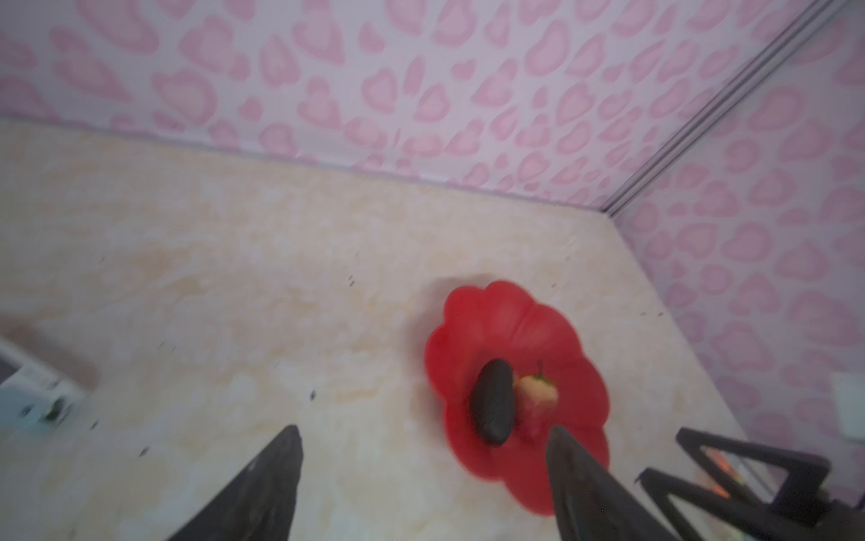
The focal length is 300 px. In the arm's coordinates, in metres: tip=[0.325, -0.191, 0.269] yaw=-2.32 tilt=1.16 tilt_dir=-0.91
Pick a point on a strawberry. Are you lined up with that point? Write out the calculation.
Strawberry: pixel (536, 391)
Spot straight below the gripper: (323, 500)
Gap right in the image ≈ 0.223 m
Gap up in the image ≈ 0.098 m
Image right, in the arm's axes = (cos(yaw), sin(yaw)) = (cos(-2.32), sin(-2.32)) = (-0.681, -0.732)
Image up, in the arm's axes = (-sin(yaw), cos(yaw)) = (0.732, -0.681)
Move = gap right · image right + gap up · image up = 0.223 · (-0.681, -0.732) + 0.098 · (0.732, -0.681) = (-0.080, -0.230) m
Target = tip + move = (0.325, -0.191) + (-0.080, -0.230) = (0.245, -0.421) m
Length of the move = √((-0.080)² + (-0.230)²) = 0.244 m
Lined up (within 0.02 m)? 0.244 ≥ 0.02, so no
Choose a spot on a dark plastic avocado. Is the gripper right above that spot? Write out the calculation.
Dark plastic avocado: pixel (491, 402)
Spot straight below the gripper: (323, 500)
Gap right in the image ≈ 0.161 m
Gap up in the image ≈ 0.082 m
Image right, in the arm's axes = (cos(yaw), sin(yaw)) = (cos(-2.32), sin(-2.32)) = (-0.681, -0.732)
Image up, in the arm's axes = (-sin(yaw), cos(yaw)) = (0.732, -0.681)
Move = gap right · image right + gap up · image up = 0.161 · (-0.681, -0.732) + 0.082 · (0.732, -0.681) = (-0.050, -0.174) m
Target = tip + move = (0.325, -0.191) + (-0.050, -0.174) = (0.275, -0.365) m
Length of the move = √((-0.050)² + (-0.174)²) = 0.181 m
Lined up (within 0.02 m)? 0.181 ≥ 0.02, so no
